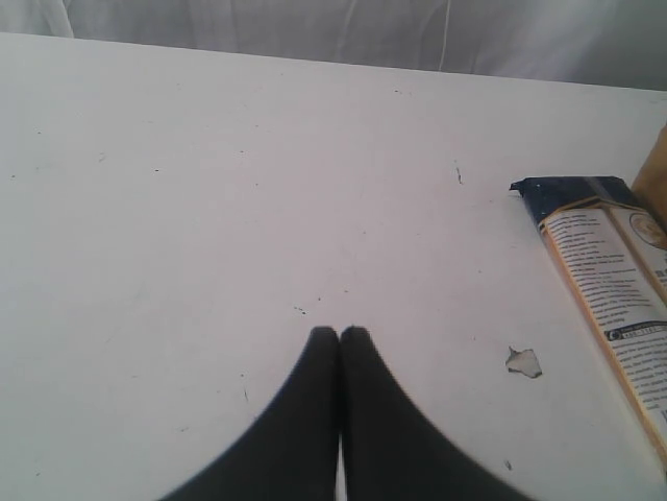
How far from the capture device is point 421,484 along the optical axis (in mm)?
61

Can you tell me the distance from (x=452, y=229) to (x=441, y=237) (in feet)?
0.050

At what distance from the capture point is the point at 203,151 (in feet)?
1.567

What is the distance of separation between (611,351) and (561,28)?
0.557m

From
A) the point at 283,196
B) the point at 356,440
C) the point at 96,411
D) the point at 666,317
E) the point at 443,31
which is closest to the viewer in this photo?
the point at 356,440

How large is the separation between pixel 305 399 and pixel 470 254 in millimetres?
314

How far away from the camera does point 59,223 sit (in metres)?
0.384

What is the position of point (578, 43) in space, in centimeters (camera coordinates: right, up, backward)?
(34.2, 25.4, -71.8)

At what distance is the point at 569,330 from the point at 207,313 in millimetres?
227

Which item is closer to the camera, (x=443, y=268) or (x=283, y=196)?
(x=443, y=268)

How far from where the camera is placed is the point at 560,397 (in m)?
0.286

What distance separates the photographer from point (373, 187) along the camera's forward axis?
0.444 meters

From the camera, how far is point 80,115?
52.0cm

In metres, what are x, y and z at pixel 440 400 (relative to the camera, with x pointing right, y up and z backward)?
(0.059, -0.094, -0.281)

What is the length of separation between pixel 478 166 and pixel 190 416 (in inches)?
13.23

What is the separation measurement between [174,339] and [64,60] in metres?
0.475

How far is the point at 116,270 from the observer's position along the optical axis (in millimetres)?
348

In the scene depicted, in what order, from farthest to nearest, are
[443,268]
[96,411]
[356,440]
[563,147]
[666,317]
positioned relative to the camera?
[563,147]
[443,268]
[666,317]
[96,411]
[356,440]

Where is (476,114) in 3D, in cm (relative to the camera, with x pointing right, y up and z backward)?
(15.8, 12.3, -56.2)

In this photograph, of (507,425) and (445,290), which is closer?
(507,425)

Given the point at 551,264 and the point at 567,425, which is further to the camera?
the point at 551,264

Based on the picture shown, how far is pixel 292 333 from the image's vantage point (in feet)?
1.024

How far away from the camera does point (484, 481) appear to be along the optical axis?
2.46 inches
